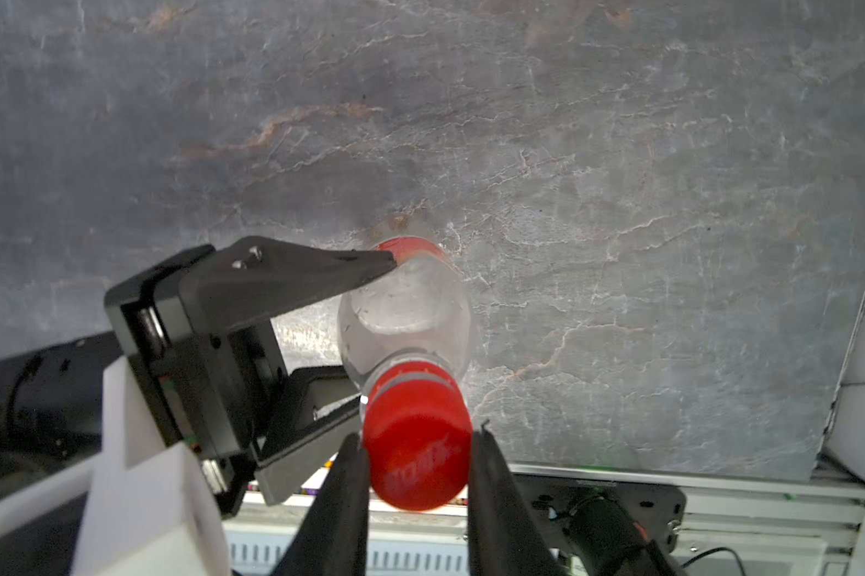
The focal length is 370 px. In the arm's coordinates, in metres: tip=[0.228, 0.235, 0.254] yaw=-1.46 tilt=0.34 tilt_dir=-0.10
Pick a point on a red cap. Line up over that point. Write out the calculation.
Red cap: pixel (418, 420)
Going straight down, the gripper lands at: (415, 458)
Gap right in the image ~ 0.001 m
Gap up in the image ~ 0.014 m
Image right, in the arm's axes = (cos(yaw), sin(yaw)) = (cos(-1.46), sin(-1.46)) = (0.111, -0.994)
Image up, in the arm's axes = (-sin(yaw), cos(yaw)) = (0.994, 0.111)
Move = gap right * image right + gap up * image up = 0.001 * (0.111, -0.994) + 0.014 * (0.994, 0.111) = (0.014, 0.001) m
New position = tip + move = (0.228, 0.235) + (0.014, 0.001) = (0.242, 0.236) m
Distance to move = sqrt(0.014**2 + 0.001**2) = 0.014 m
Lined up already (within 0.02 m)? 0.014 < 0.02, so yes
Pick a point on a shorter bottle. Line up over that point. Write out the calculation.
Shorter bottle: pixel (407, 377)
Going straight down, the gripper lands at: (415, 458)
Gap right in the image ~ -0.002 m
Gap up in the image ~ 0.018 m
Image right, in the arm's axes = (cos(yaw), sin(yaw)) = (cos(-1.46), sin(-1.46)) = (0.111, -0.994)
Image up, in the arm's axes = (-sin(yaw), cos(yaw)) = (0.994, 0.111)
Move = gap right * image right + gap up * image up = -0.002 * (0.111, -0.994) + 0.018 * (0.994, 0.111) = (0.018, 0.004) m
New position = tip + move = (0.228, 0.235) + (0.018, 0.004) = (0.246, 0.239) m
Distance to move = sqrt(0.018**2 + 0.004**2) = 0.018 m
Lined up already (within 0.02 m)? 0.018 < 0.02, so yes
